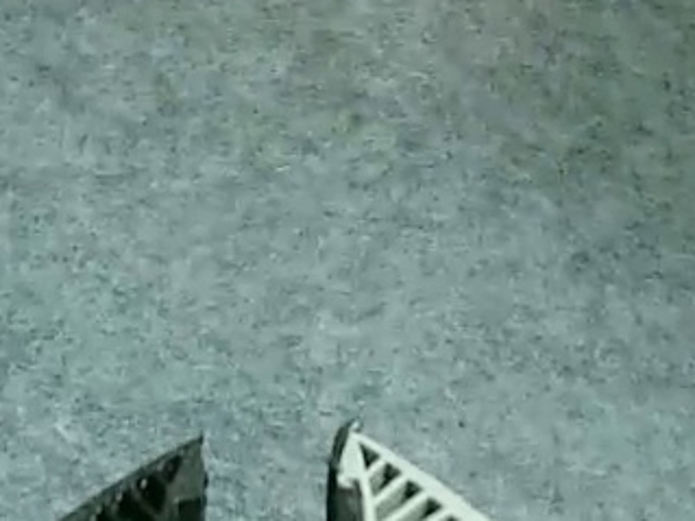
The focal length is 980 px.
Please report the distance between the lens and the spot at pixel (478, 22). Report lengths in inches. ~10.7 inches
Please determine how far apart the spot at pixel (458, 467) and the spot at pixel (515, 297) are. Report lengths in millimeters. ~45 millimeters
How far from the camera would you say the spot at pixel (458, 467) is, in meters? ~0.220 meters
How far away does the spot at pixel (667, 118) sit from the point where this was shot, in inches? ~10.7 inches
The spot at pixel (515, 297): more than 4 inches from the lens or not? yes
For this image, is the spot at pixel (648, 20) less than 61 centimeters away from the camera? yes
